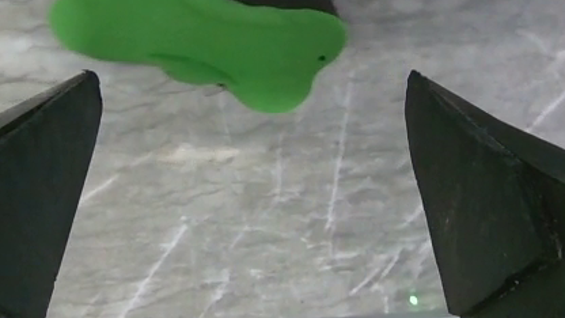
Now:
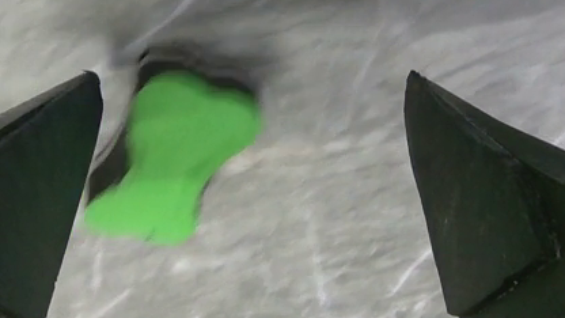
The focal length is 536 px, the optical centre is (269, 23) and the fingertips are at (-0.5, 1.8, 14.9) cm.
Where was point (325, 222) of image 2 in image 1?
[364, 111]
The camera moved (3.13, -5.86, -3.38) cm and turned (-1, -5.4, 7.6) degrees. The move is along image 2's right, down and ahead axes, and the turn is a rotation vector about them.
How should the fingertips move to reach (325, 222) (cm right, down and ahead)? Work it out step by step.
In image 1: (364, 111)
Lens distortion: small
With the camera's turn undone = (364, 111) rotated by (1, 5.4, -7.6) degrees = (427, 86)
Shift in y = 86 - 222 = -136 px
Pixels from centre = 86 - 23 = 63 px
Depth = (focal length · move down - pixels from centre · move ahead) / shift = (536 · (-5.86) - 63 · (-3.38)) / (-136) = (-3140.96 - (-212.94)) / (-136) = -2928.02 / (-136) = 21.5 cm
Right of the camera = (x - centre x) · depth / focal length = (325 - 269) · 21.5 / 536 = 2.2 cm
Down from the camera = (y - centre y) · depth / focal length = (222 - 23) · 21.5 / 536 = 8.0 cm
Offset = (right, down, depth) - fingertips = (2.2, 8.0, 21.5) - (-0.5, 1.8, 14.9) = (2.7, 6.2, 6.6) cm
Would the fingertips close on that exact spot? no
